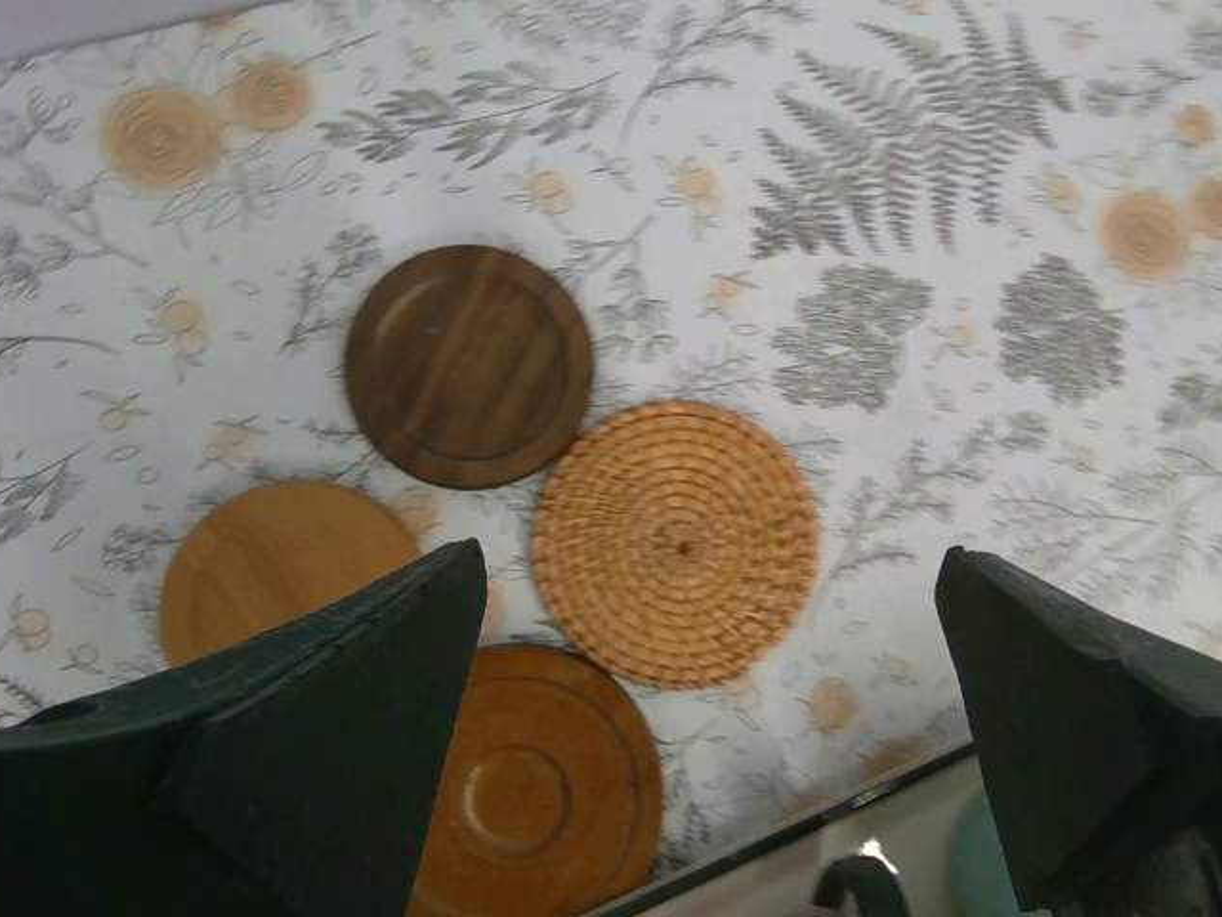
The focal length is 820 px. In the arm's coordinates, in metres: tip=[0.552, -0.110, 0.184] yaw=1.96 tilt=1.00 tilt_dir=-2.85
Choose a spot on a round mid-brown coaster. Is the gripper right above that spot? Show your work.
Round mid-brown coaster: at (673, 530)
Where the gripper would land: (653, 568)
Gap right in the image: about 0.007 m
Gap up in the image: about 0.013 m
Image right, in the arm's axes = (cos(yaw), sin(yaw)) = (cos(1.96), sin(1.96)) = (-0.379, 0.925)
Image up, in the arm's axes = (-sin(yaw), cos(yaw)) = (-0.925, -0.379)
Move = gap right * image right + gap up * image up = 0.007 * (-0.379, 0.925) + 0.013 * (-0.925, -0.379) = (-0.015, 0.002) m
New position = tip + move = (0.552, -0.110) + (-0.015, 0.002) = (0.537, -0.108) m
Length of the move = sqrt((-0.015)^2 + 0.002^2) = 0.015 m
Lined up (within 0.02 m)? 0.015 < 0.02, so yes
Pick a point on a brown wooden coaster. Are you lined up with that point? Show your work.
Brown wooden coaster: at (296, 543)
Where the gripper would land: (653, 568)
Gap right in the image: about -0.125 m
Gap up in the image: about 0.008 m
Image right, in the arm's axes = (cos(yaw), sin(yaw)) = (cos(1.96), sin(1.96)) = (-0.379, 0.925)
Image up, in the arm's axes = (-sin(yaw), cos(yaw)) = (-0.925, -0.379)
Move = gap right * image right + gap up * image up = -0.125 * (-0.379, 0.925) + 0.008 * (-0.925, -0.379) = (0.040, -0.119) m
New position = tip + move = (0.552, -0.110) + (0.040, -0.119) = (0.592, -0.229) m
Length of the move = sqrt(0.040^2 + (-0.119)^2) = 0.126 m
Lined up (within 0.02 m)? 0.126 >= 0.02, so no
